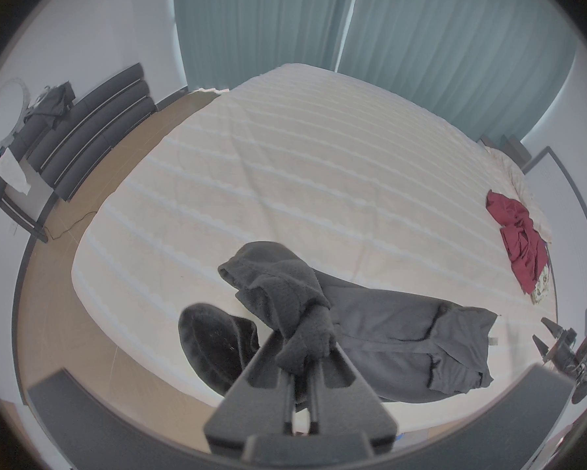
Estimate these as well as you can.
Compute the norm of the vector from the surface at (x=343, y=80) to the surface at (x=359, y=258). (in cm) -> 102.9 cm
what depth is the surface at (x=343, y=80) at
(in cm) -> 72.6 cm
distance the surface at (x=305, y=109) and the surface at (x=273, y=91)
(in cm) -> 20.0 cm
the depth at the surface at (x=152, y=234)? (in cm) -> 25.3 cm
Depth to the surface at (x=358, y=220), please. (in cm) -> 30.2 cm
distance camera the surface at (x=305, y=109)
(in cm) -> 48.3 cm
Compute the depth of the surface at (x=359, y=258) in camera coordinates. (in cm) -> 26.9 cm
